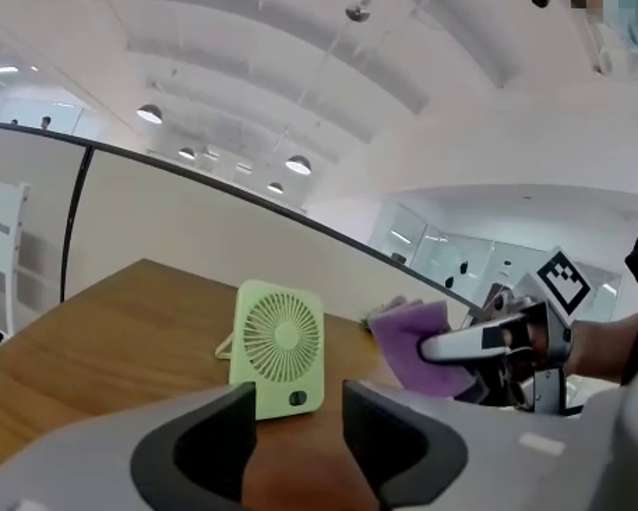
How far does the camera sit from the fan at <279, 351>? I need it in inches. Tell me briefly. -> Measured from the camera, the fan at <279, 351> is 9.2 inches away.
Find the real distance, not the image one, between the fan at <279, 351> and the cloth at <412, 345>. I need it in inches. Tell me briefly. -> A string stretched from the fan at <279, 351> to the cloth at <412, 345> would measure 5.9 inches.
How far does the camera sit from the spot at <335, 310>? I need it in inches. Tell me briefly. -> Measured from the camera, the spot at <335, 310> is 29.3 inches away.
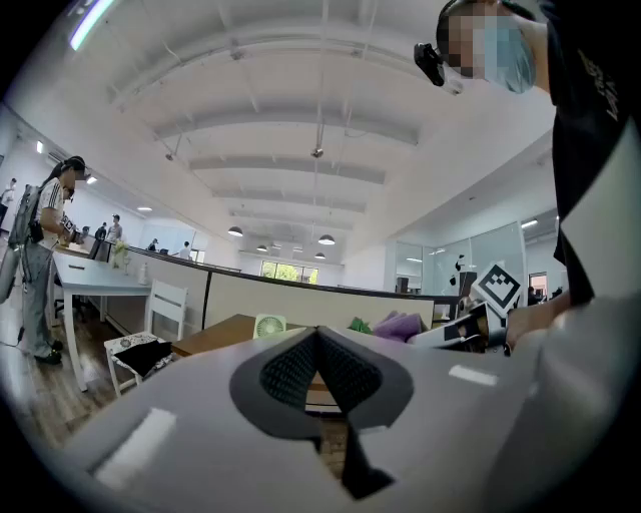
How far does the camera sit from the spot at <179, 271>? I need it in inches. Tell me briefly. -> Measured from the camera, the spot at <179, 271> is 38.1 inches away.
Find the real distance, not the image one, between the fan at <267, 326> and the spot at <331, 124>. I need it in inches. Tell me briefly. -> A string stretched from the fan at <267, 326> to the spot at <331, 124> would measure 115.8 inches.
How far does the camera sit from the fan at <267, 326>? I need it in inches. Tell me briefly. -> Measured from the camera, the fan at <267, 326> is 23.1 inches away.
